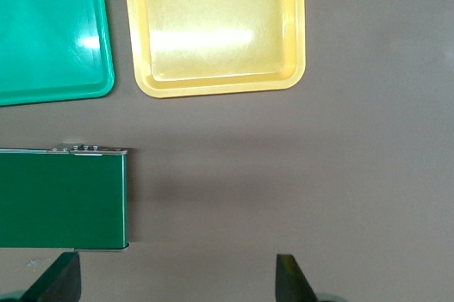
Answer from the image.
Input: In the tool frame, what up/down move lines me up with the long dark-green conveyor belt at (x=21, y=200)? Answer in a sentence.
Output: Move the gripper 6.9 centimetres down.
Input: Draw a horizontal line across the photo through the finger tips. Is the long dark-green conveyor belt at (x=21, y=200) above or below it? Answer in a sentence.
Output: In the photo, the long dark-green conveyor belt at (x=21, y=200) is above the finger tips.
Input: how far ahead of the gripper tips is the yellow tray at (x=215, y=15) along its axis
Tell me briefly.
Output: About 38.4 centimetres along the axis.
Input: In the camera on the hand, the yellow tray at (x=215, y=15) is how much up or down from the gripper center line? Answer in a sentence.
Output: You need 21.4 centimetres up.
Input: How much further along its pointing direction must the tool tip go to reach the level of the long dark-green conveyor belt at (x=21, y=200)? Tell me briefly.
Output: Estimated 32.8 centimetres.
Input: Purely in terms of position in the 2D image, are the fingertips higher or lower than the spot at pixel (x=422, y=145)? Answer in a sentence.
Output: The fingertips are lower in the 2D image.
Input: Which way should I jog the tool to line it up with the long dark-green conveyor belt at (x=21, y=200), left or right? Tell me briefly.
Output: My answer: left.
